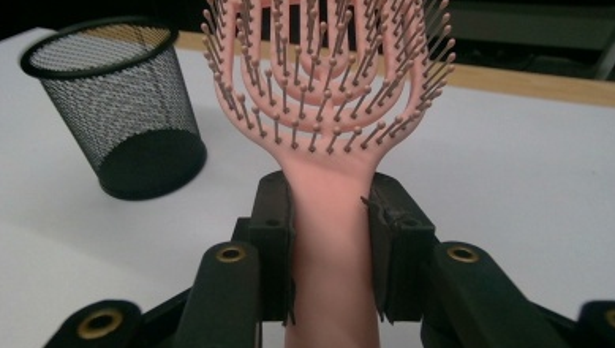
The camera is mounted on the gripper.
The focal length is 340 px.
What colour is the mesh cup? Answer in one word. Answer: Black
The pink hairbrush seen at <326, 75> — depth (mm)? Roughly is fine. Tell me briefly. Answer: In camera coordinates, the pink hairbrush seen at <326, 75> has a depth of 92 mm.
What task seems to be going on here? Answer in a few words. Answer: Gripping and moving a hairbrush
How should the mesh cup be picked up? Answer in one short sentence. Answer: Grip it gently by the rim or sides so the thin mesh doesn't bend.
